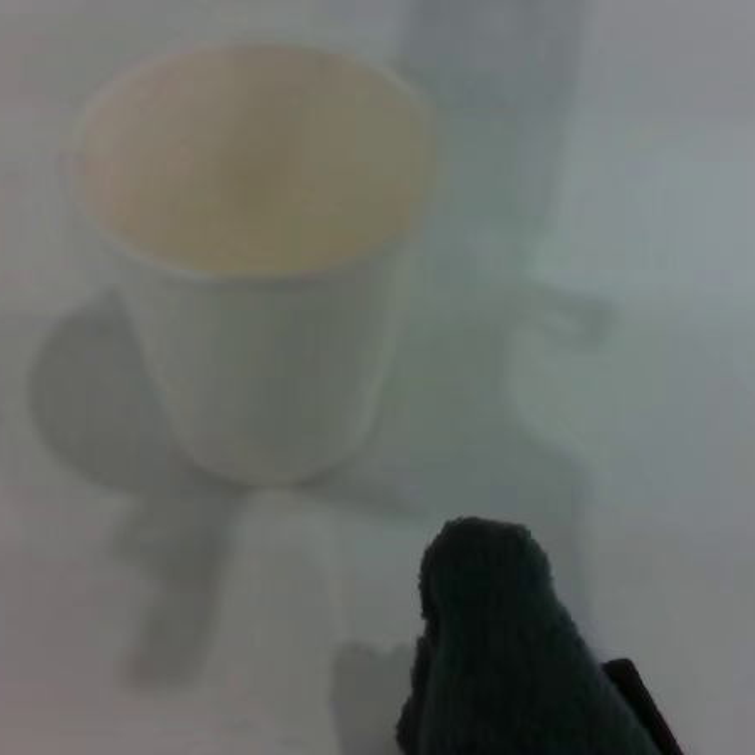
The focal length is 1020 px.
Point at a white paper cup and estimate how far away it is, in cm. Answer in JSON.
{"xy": [257, 283], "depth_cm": 17.4}
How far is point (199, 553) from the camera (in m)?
0.227
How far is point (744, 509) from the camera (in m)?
0.246
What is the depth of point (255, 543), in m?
0.230
